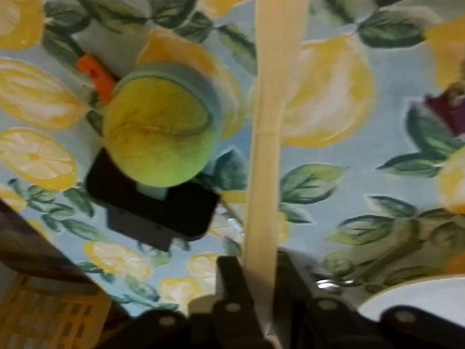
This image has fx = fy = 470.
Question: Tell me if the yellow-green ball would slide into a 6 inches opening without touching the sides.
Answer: Yep.

